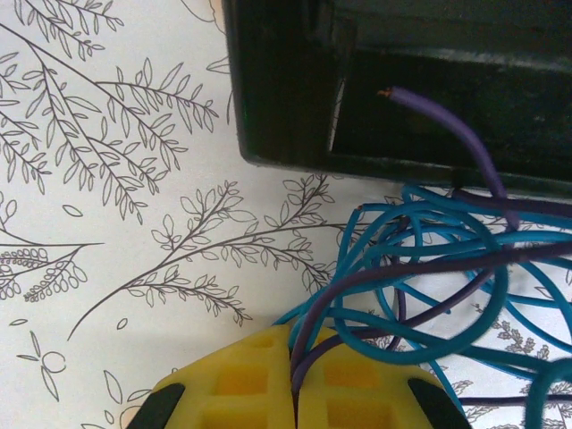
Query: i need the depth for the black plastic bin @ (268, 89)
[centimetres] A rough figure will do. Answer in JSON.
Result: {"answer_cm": 5}
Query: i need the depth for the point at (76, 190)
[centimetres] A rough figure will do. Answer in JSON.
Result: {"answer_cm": 9}
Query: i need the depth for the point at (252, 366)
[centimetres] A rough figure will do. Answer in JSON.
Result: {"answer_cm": 7}
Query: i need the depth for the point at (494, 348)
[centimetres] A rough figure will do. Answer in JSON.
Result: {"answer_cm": 9}
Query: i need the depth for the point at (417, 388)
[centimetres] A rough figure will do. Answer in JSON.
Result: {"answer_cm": 6}
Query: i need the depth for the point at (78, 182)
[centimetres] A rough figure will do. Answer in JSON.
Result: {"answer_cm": 9}
